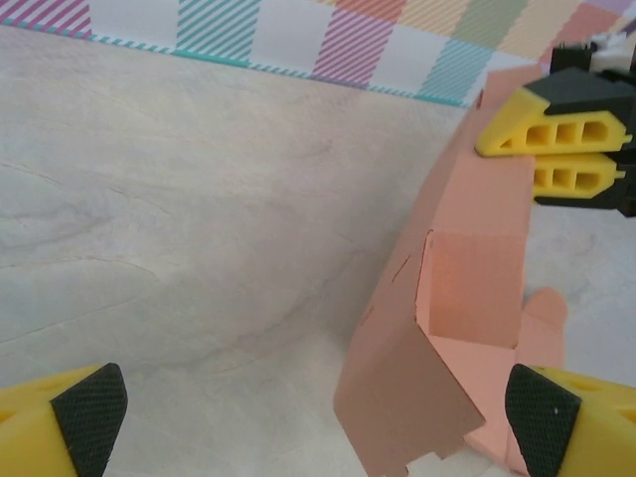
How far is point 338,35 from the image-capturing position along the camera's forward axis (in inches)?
19.33

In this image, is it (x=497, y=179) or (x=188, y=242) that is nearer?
(x=497, y=179)

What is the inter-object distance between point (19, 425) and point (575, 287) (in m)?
0.472

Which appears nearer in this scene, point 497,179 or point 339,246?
point 497,179

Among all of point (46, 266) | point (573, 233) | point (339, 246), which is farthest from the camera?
point (573, 233)

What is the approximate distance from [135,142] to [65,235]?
0.108 meters

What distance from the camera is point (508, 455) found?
0.256 meters

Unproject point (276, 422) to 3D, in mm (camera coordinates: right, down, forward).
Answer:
(-21, 108, 229)

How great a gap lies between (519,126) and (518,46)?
486 mm

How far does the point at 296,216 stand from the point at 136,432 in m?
0.199

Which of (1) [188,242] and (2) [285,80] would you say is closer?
(1) [188,242]

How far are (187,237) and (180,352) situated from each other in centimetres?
8.9

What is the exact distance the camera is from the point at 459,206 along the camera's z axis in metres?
0.175

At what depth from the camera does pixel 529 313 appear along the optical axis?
35.4 centimetres

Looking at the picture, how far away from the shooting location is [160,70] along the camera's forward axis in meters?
0.406

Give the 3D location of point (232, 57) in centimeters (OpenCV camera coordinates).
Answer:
(-9.9, -22.6, 48.1)

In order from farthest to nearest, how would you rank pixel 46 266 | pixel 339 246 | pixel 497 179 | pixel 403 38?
pixel 403 38 > pixel 339 246 > pixel 46 266 > pixel 497 179

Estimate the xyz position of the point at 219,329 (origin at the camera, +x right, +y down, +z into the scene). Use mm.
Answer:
(-61, 58, 254)

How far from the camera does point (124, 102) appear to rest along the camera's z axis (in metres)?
0.359

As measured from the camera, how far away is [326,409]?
0.799ft

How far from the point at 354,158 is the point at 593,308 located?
0.290 metres

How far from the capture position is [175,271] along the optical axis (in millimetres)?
269

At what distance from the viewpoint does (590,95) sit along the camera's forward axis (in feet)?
0.586
